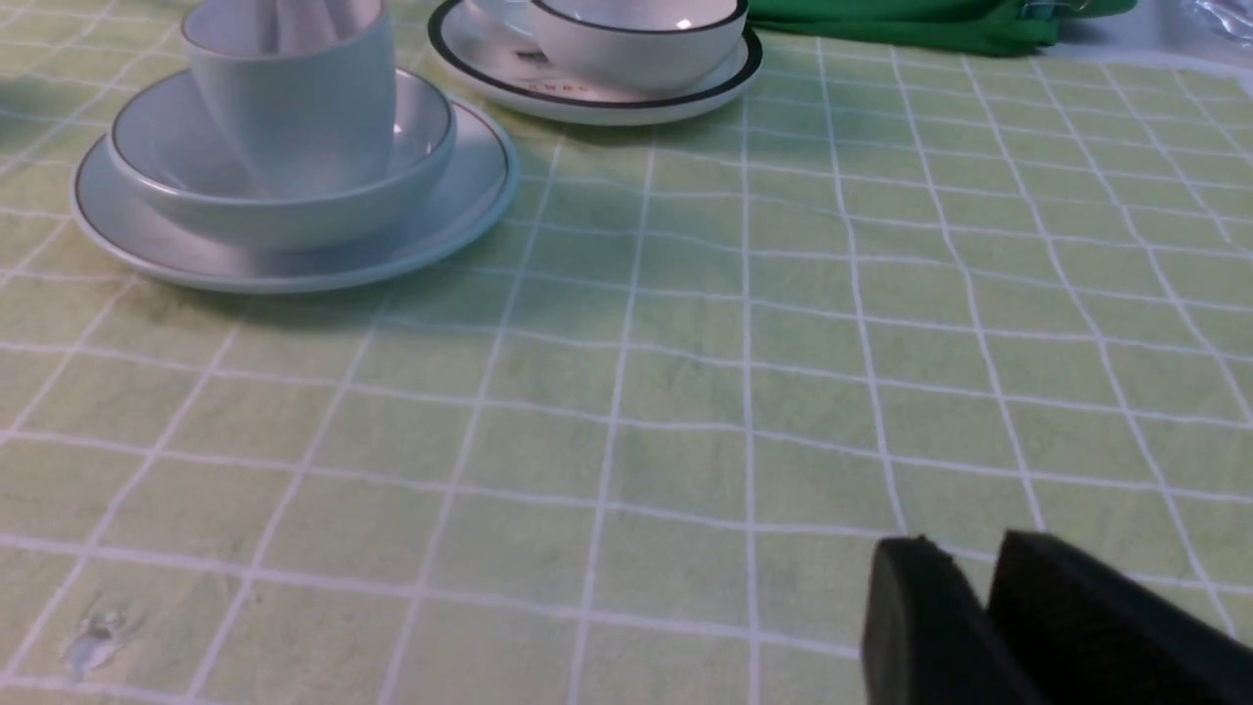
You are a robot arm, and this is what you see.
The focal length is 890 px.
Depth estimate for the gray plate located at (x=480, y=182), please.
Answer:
Depth: 15.3 inches.
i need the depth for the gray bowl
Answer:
Somewhere near 13.9 inches.
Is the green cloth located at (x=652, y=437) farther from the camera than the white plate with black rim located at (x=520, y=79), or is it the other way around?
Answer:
The white plate with black rim is further.
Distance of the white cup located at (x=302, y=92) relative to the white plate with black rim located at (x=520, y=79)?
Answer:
About 7.8 inches apart.
